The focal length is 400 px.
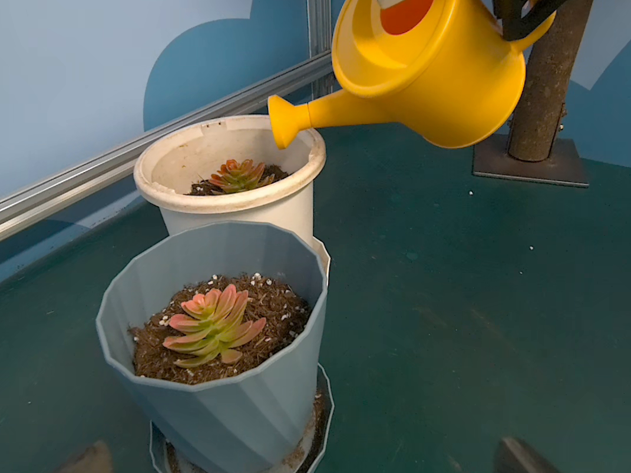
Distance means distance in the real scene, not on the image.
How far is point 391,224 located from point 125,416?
33.3 centimetres

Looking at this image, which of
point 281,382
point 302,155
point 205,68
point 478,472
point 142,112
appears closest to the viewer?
point 281,382

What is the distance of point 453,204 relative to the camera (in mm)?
516

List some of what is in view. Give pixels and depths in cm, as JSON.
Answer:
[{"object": "metal foot plate", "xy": [559, 174], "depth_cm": 55.3}, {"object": "yellow watering can", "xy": [425, 72], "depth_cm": 22.8}]

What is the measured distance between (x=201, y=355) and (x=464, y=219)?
364 mm

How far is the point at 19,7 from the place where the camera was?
389 mm

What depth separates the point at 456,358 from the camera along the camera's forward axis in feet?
1.136

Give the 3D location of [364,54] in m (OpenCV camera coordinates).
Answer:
(0.031, -0.107, 0.246)

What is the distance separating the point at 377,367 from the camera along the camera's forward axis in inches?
13.42

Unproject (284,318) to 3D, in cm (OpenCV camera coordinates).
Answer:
(-2.2, 5.2, 26.8)

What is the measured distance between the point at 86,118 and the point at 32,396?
0.987 feet

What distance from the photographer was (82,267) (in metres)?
0.451

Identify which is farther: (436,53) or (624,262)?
(624,262)

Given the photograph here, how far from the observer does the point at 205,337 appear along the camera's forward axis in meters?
0.243

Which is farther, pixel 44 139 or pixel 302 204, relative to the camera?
pixel 44 139

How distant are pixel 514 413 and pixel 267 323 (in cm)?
20.1

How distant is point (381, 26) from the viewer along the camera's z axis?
0.245 meters

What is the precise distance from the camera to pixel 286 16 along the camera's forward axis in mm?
686
